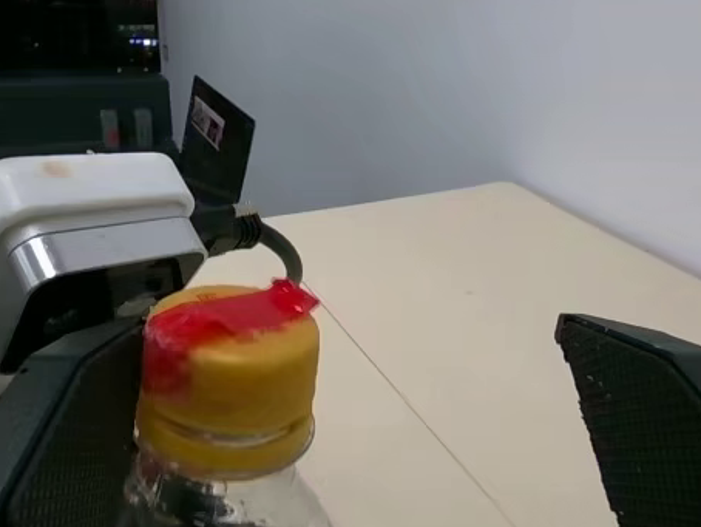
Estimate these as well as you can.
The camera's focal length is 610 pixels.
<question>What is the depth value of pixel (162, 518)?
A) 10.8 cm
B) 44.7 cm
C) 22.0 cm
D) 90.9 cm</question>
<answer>A</answer>
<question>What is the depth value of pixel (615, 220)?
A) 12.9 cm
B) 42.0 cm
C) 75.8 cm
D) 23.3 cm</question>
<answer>C</answer>
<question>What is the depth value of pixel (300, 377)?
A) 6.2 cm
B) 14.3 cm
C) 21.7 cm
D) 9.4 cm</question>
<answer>D</answer>
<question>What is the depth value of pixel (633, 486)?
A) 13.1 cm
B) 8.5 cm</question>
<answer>B</answer>
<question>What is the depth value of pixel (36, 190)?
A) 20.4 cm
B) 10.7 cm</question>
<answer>B</answer>
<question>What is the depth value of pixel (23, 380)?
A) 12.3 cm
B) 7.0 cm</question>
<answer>B</answer>
